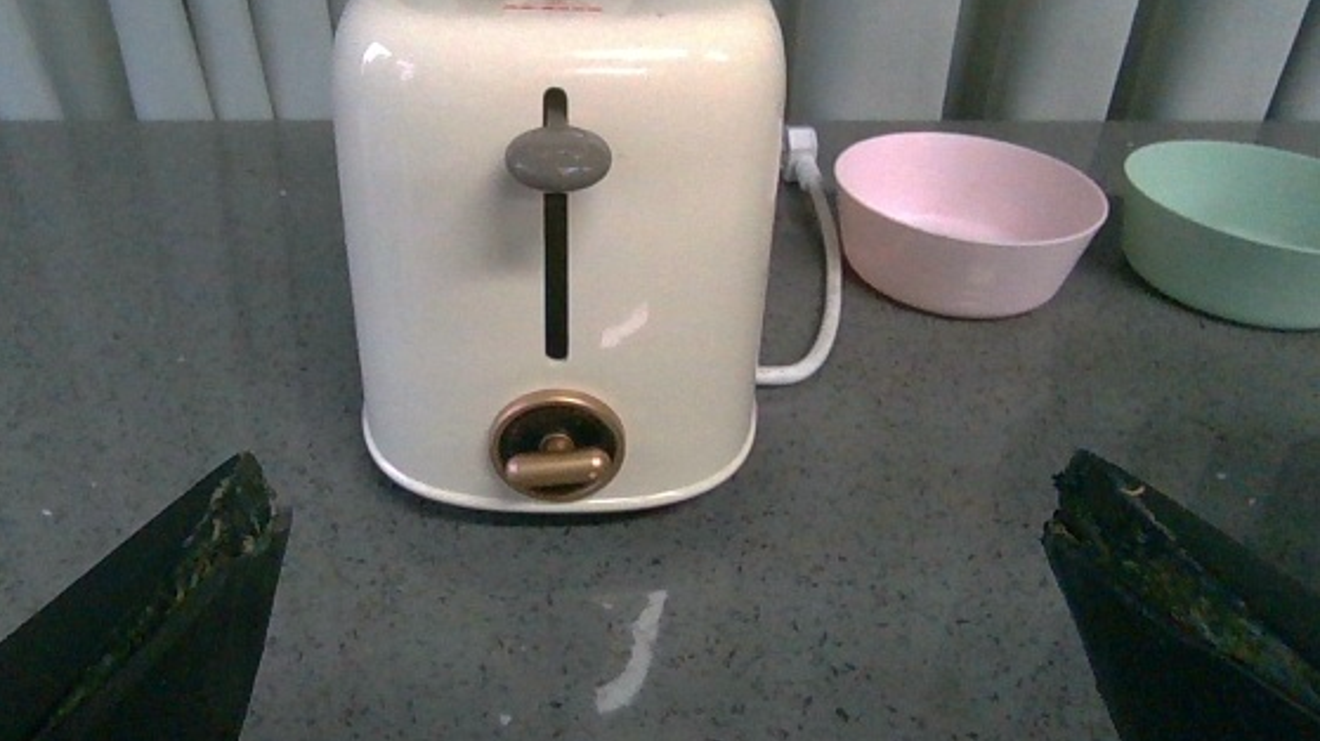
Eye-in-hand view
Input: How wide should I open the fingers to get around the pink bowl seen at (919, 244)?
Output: 107mm
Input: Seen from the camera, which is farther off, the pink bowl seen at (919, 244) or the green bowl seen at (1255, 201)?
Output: The green bowl
